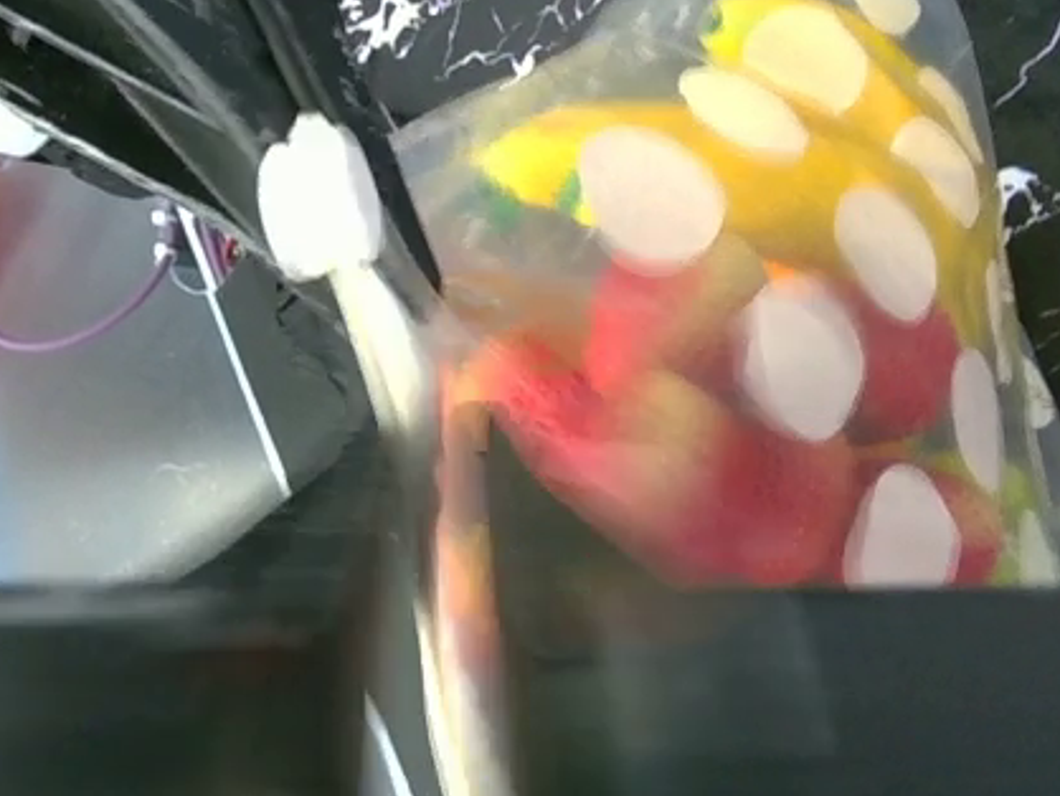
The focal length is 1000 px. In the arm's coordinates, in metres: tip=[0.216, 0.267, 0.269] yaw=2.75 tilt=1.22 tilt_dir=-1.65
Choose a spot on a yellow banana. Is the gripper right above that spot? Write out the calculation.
Yellow banana: at (759, 168)
Going straight down, the gripper lands at: (922, 464)
Offset right in the image ≈ 0.023 m (as if seen from straight overhead; perspective puts the point's pixel left of the landing spot)
Offset up in the image ≈ 0.055 m
Image right, in the arm's axes = (cos(yaw), sin(yaw)) = (cos(2.75), sin(2.75)) = (-0.924, 0.382)
Image up, in the arm's axes = (-sin(yaw), cos(yaw)) = (-0.382, -0.924)
Move = offset right · image right + offset up · image up = 0.023 · (-0.924, 0.382) + 0.055 · (-0.382, -0.924) = (-0.042, -0.042) m
Goal = tip + move = (0.216, 0.267) + (-0.042, -0.042) = (0.174, 0.225) m
Distance to move = √((-0.042)² + (-0.042)²) = 0.059 m
Lined up (within 0.02 m)? 0.059 ≥ 0.02, so no
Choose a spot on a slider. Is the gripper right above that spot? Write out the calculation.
Slider: at (320, 199)
Going straight down, the gripper lands at: (922, 464)
Offset right in the image ≈ 0.011 m (as if seen from straight overhead; perspective puts the point's pixel left of the landing spot)
Offset up in the image ≈ 0.023 m
Image right, in the arm's axes = (cos(yaw), sin(yaw)) = (cos(2.75), sin(2.75)) = (-0.924, 0.382)
Image up, in the arm's axes = (-sin(yaw), cos(yaw)) = (-0.382, -0.924)
Move = offset right · image right + offset up · image up = 0.011 · (-0.924, 0.382) + 0.023 · (-0.382, -0.924) = (-0.019, -0.017) m
Goal = tip + move = (0.216, 0.267) + (-0.019, -0.017) = (0.197, 0.250) m
Distance to move = √((-0.019)² + (-0.017)²) = 0.025 m
Lined up (within 0.02 m)? 0.025 ≥ 0.02, so no
